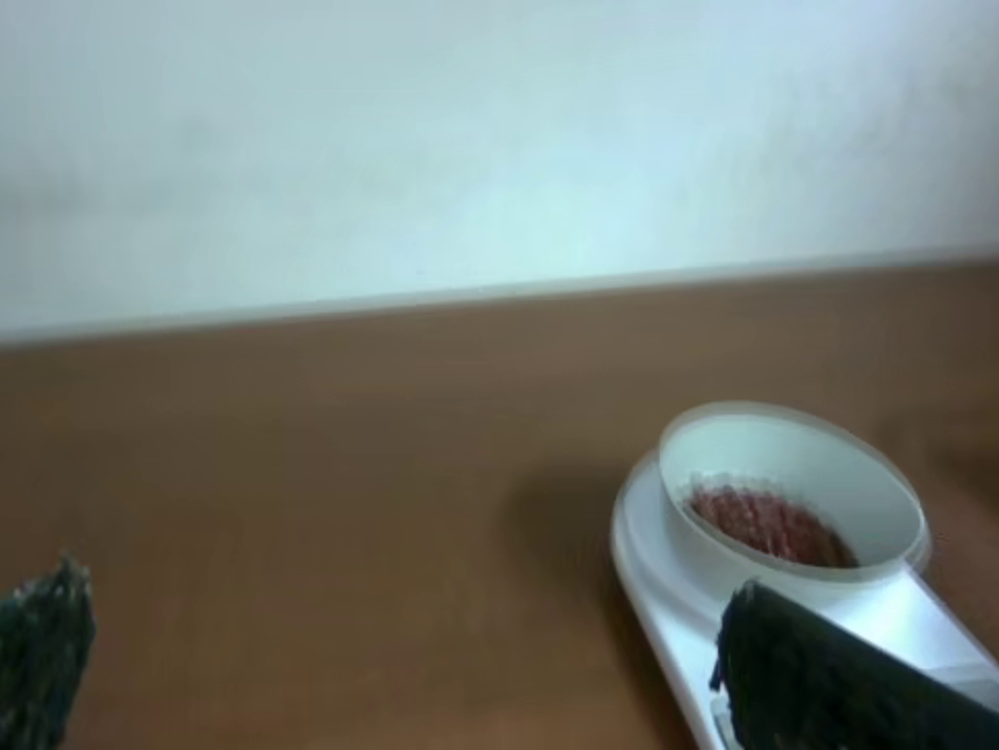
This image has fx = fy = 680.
- From the fingertips, how far forward (along the gripper axis) is the bowl @ 737,444? Measure in centimeters. Answer in a sentence.
- Ignoring sideways offset, the bowl @ 737,444 is ahead of the fingertips along the tool axis by 27.2 cm.
- What side-to-side motion aligns the claw with the bowl @ 737,444? Measure in centimeters. Answer in a sentence.
- Lining my fingers up with the bowl @ 737,444 takes a sideways move of 19.0 cm to the right.
